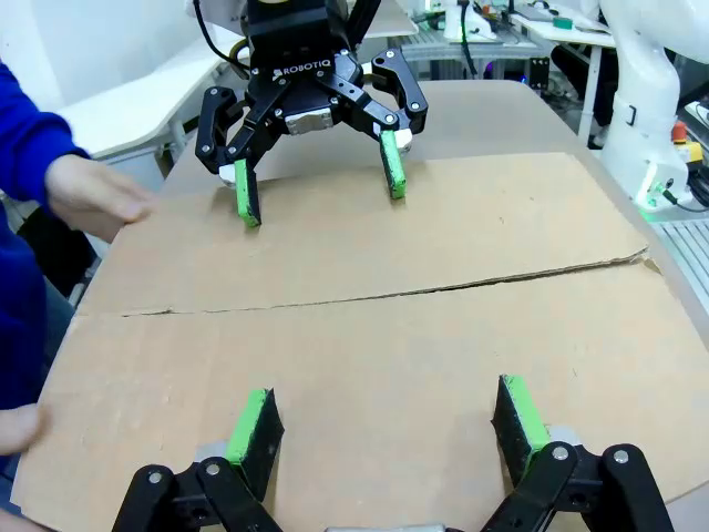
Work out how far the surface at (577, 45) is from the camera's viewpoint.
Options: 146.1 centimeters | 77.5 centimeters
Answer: 146.1 centimeters
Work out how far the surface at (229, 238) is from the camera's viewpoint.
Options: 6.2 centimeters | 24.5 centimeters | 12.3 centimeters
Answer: 24.5 centimeters
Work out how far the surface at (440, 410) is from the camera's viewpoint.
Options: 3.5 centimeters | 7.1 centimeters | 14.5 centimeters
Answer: 14.5 centimeters
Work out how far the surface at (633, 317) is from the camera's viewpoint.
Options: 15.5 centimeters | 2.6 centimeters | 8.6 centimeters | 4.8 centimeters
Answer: 15.5 centimeters
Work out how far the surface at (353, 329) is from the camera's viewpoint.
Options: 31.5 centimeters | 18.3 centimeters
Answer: 18.3 centimeters
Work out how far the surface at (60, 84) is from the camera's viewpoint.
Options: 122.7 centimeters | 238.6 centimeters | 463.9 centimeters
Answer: 122.7 centimeters
